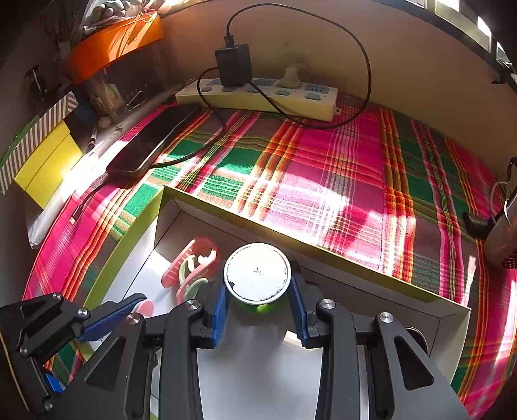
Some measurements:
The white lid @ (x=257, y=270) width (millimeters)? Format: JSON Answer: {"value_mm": 34}
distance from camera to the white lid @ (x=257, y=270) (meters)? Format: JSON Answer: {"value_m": 0.098}
